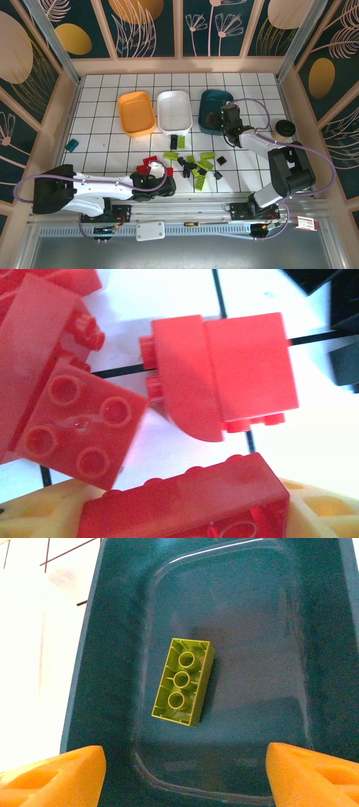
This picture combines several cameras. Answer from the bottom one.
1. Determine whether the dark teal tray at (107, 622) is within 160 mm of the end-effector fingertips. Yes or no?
Yes.
